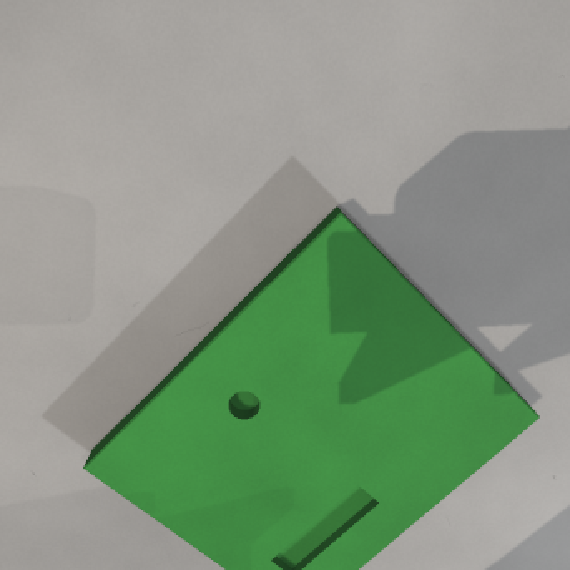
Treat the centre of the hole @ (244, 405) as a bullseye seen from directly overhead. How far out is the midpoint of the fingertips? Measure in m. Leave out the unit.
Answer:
0.02
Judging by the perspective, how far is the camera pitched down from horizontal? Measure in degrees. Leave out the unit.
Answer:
74
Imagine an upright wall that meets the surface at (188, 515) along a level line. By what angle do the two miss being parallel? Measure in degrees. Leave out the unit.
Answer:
90
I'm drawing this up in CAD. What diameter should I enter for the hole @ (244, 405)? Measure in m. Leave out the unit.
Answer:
0.01
